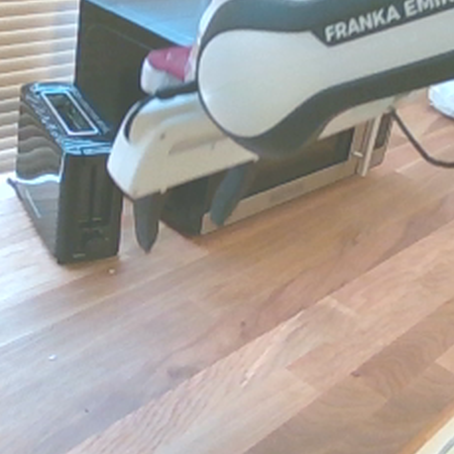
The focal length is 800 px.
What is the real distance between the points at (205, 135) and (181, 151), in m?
0.025
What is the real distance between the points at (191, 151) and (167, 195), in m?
0.055
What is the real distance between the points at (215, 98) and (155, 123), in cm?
12.3
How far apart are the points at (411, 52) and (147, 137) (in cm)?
24.5
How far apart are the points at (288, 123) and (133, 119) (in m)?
0.167
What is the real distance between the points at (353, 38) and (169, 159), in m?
0.242
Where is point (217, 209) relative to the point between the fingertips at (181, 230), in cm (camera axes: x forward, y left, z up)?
1.6, -3.4, 2.0
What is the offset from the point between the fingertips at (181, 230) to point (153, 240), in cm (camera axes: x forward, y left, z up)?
-4.4, 2.2, -0.5
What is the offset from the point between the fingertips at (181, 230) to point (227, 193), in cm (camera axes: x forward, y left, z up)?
-0.1, -4.3, 3.6
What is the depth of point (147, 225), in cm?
69.1
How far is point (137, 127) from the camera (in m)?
0.594
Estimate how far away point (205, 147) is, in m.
0.644
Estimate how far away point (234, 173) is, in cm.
73.4
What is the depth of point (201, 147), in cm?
64.1
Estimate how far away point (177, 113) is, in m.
0.600
